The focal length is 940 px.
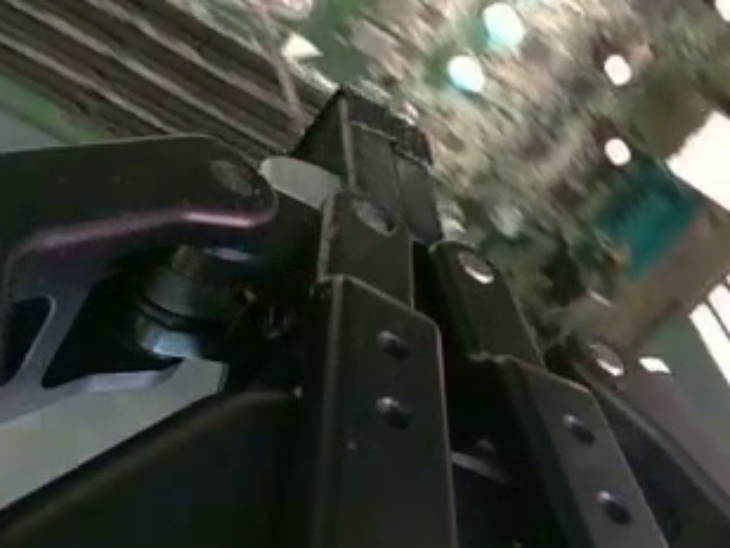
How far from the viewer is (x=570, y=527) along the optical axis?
0.279ft

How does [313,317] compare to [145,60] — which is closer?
[313,317]

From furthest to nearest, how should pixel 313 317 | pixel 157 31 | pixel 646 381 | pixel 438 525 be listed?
pixel 157 31 > pixel 646 381 > pixel 313 317 > pixel 438 525

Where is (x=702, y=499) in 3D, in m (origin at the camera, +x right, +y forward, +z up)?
(0.037, 0.108, -0.025)

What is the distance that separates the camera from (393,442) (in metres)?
0.083

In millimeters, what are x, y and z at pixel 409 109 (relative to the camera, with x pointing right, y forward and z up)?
(11, 237, 42)

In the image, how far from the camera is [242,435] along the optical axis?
8.5 cm

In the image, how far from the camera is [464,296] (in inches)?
4.83

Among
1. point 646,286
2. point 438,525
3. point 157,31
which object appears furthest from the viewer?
point 646,286

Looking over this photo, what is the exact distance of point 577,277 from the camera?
25.0cm

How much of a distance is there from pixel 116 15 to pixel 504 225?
4.58 inches

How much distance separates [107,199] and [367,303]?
30mm

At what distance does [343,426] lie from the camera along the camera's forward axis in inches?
3.20

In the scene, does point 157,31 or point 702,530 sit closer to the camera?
point 702,530

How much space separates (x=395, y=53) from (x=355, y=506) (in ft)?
0.562

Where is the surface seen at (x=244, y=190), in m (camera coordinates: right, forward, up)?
(-0.015, 0.115, 0.010)

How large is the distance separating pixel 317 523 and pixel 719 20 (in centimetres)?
19.9

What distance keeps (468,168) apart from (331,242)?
0.138 metres

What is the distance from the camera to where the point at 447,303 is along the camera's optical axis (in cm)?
12.1

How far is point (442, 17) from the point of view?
8.84 inches

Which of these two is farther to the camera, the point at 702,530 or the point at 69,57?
the point at 69,57

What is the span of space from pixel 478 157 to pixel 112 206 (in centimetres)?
16.2

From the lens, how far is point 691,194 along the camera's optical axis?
0.246 metres
